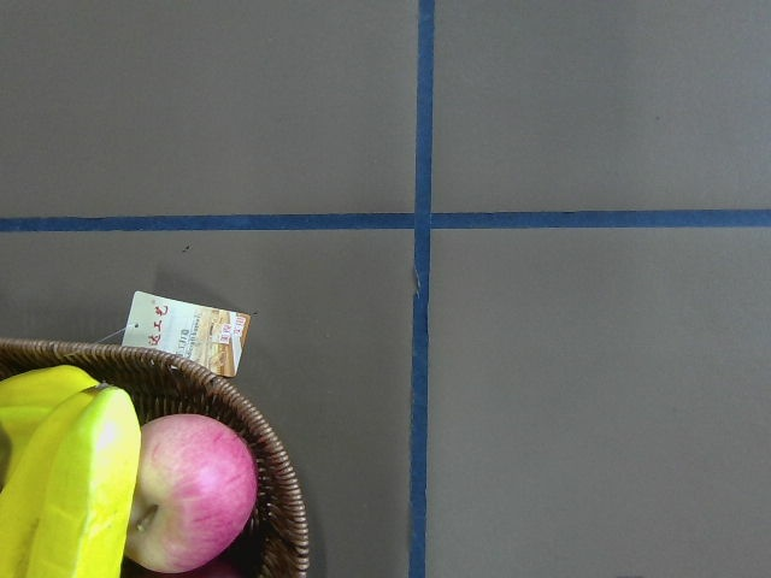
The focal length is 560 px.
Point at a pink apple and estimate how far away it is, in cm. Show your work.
Location: (196, 481)
Edges: (136, 487), (254, 503)
Size in pixels = sqrt((254 - 136)**2 + (503 - 487)**2) = 119 px
True size ~ 6.3 cm
Depth = focal length * true size / size in pixels = 560 * 6.3 / 119 = 29.6 cm
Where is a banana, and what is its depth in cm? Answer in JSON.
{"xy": [78, 541], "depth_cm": 25.2}
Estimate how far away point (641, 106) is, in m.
0.334
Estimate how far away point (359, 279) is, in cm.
35.7
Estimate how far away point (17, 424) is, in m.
0.310
